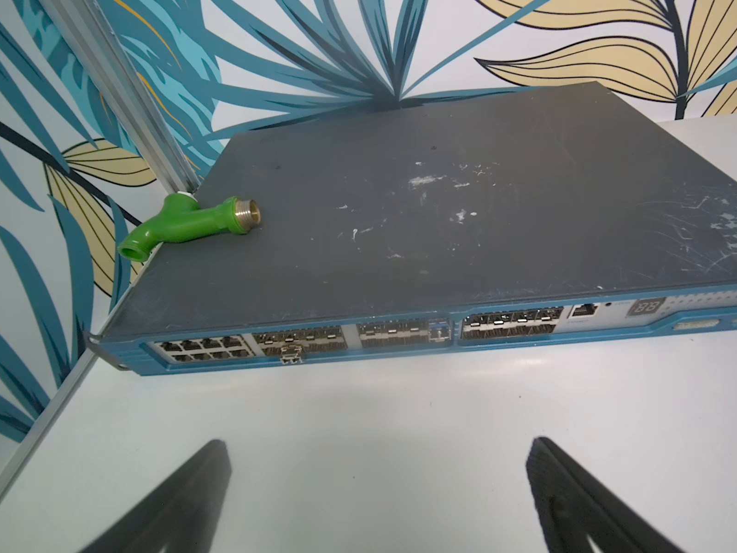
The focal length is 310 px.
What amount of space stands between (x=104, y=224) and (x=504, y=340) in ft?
1.39

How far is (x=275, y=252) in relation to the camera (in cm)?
23.5

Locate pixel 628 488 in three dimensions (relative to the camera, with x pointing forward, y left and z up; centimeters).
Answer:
(14.8, -12.8, -9.7)

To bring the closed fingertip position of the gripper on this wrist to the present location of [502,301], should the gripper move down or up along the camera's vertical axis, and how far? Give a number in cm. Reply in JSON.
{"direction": "up", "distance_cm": 3.6}

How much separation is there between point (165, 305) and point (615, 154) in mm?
365

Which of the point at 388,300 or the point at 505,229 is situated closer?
the point at 388,300

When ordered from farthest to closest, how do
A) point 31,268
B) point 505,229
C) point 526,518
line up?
point 31,268 → point 505,229 → point 526,518

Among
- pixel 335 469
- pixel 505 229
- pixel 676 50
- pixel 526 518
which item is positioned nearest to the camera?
pixel 526 518

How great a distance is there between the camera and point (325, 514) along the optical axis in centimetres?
16.1

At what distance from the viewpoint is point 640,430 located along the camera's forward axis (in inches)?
6.41

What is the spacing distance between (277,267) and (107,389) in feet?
0.49

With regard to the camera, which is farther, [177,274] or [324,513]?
[177,274]

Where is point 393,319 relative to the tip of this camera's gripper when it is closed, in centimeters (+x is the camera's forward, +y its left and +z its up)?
(9.2, -1.3, 2.6)

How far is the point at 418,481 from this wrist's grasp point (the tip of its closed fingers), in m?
0.09

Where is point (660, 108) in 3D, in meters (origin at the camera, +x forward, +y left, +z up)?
(0.373, -0.363, 0.195)

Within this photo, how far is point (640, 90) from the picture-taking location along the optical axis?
36.0 cm

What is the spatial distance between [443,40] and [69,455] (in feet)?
1.52

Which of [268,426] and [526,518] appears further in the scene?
[268,426]

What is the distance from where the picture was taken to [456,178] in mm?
265

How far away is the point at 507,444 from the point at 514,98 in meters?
0.34

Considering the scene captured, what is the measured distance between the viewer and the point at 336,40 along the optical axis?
0.34m

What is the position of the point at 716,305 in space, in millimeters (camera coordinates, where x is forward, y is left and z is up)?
(177, -206, -16)

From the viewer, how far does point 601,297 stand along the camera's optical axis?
173 millimetres

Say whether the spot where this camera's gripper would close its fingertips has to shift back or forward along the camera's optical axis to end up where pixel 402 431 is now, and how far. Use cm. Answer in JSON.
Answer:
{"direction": "forward", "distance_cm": 8.6}

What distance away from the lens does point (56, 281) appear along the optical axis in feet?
0.99

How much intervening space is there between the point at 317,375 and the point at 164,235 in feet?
0.53

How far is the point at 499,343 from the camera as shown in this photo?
202 mm
